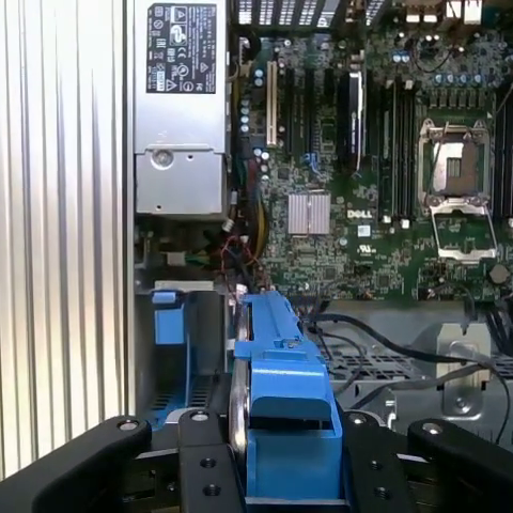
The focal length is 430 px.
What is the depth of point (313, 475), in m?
0.095
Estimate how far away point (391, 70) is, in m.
0.450
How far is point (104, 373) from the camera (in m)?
0.496
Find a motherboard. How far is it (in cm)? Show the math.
Position in the image: (390, 143)
Edges: (387, 28), (387, 298)
Size in pixels = 298 - 28 = 270 px
Physical size ~ 29.1 cm
Distance = focal length * physical size / size in pixels = 430 * 29.1 / 270 = 46.3 cm
